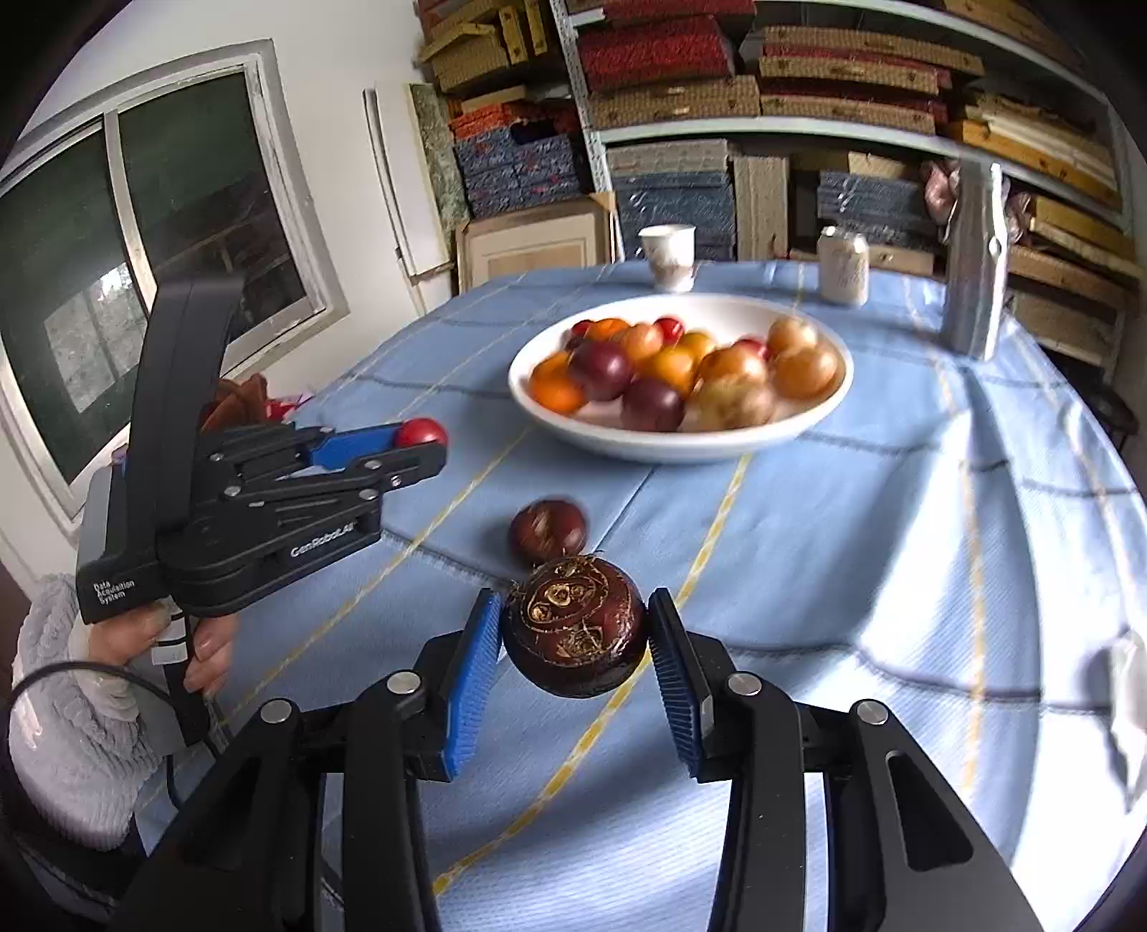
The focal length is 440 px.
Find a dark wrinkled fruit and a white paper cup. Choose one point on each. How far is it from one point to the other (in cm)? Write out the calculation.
Dark wrinkled fruit: pixel (575, 632), depth ≈ 10.8 cm
White paper cup: pixel (667, 244), depth ≈ 48.6 cm
Offset in the image plane ≈ 36.3 cm
Depth offset = 48.6 - 10.8 = 37.8 cm
Straight-line distance = sqrt(offset in the image plane^2 + depth offset^2) = sqrt(36.3^2 + 37.8^2) = 52.4 cm
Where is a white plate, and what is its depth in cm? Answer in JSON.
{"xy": [730, 318], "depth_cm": 37.8}
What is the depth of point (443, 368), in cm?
46.0
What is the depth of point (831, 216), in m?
0.94
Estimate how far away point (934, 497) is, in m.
0.19
